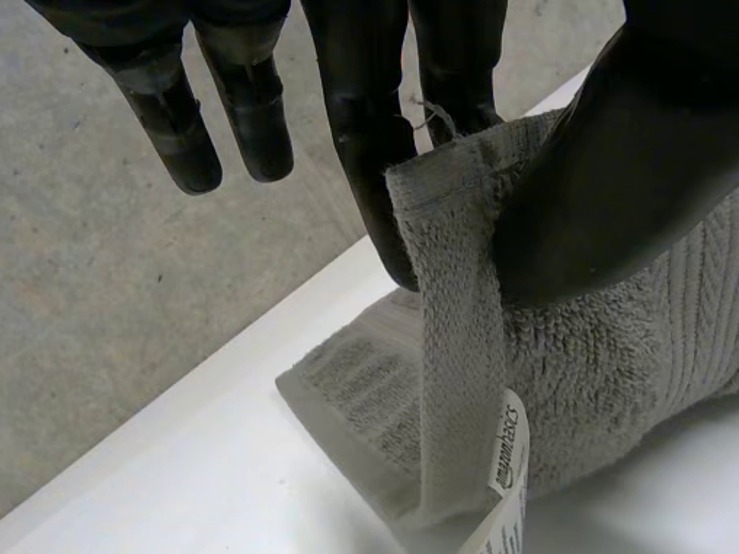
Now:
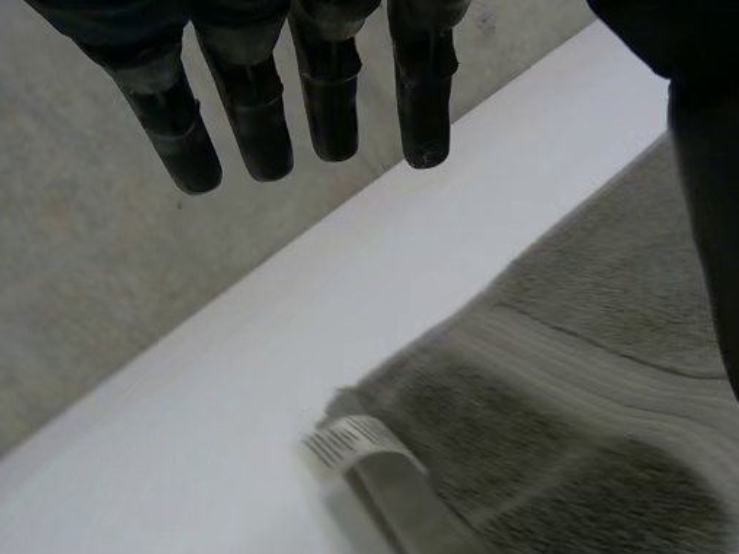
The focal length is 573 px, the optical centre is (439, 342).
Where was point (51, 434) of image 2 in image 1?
[25, 512]
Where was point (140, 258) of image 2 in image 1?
[120, 330]
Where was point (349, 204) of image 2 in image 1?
[326, 270]
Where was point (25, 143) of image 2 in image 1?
[9, 224]
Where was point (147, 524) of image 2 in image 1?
out of view
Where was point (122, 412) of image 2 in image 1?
[100, 481]
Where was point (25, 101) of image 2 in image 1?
[11, 185]
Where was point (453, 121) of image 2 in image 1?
hidden
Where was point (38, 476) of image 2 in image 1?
[10, 553]
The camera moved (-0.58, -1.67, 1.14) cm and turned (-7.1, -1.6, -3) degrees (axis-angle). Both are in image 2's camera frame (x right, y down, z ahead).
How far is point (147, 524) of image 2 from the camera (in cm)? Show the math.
Match in image 1: out of view, so can't triangulate
Depth ≈ 31.4 cm
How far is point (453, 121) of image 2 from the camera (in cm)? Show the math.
Match in image 1: hidden, so can't triangulate
Depth ≈ 71.3 cm
